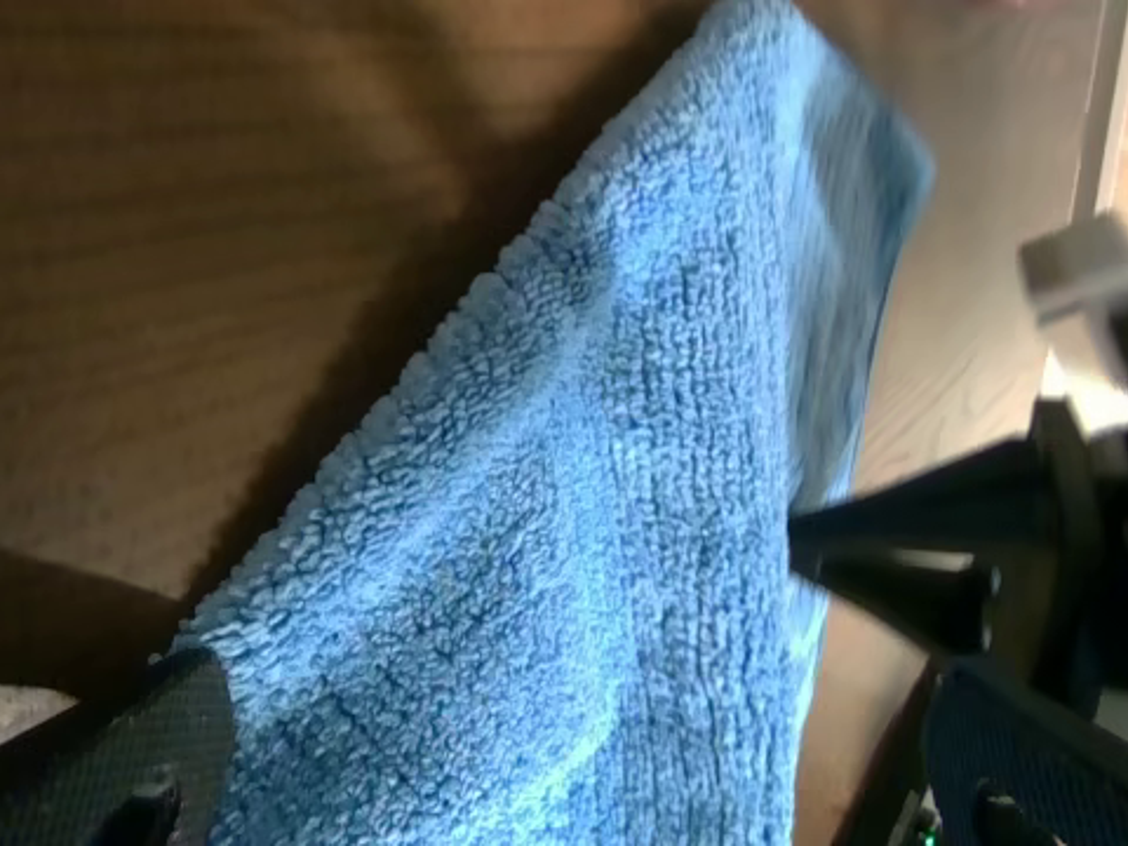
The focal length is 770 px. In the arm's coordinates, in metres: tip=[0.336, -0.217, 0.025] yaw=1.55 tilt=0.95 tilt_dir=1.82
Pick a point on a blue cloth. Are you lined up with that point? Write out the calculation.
Blue cloth: pixel (508, 630)
Where the gripper would land if lowered vertically: (385, 616)
Offset right in the picture ≈ 0.025 m
Offset up in the picture ≈ -0.012 m
Picture right, in the arm's axes = (cos(yaw), sin(yaw)) = (cos(1.55), sin(1.55)) = (0.021, 1.000)
Picture up, in the arm's axes = (-sin(yaw), cos(yaw)) = (-1.000, 0.021)
Move = offset right × picture right + offset up × picture up = 0.025 × (0.021, 1.000) + (-0.012) × (-1.000, 0.021) = (0.013, 0.025) m
Goal = tip + move = (0.336, -0.217) + (0.013, 0.025) = (0.349, -0.192) m
Length of the move = √(0.013² + 0.025²) = 0.028 m
Lined up (within 0.02 m)? 0.028 ≥ 0.02, so no
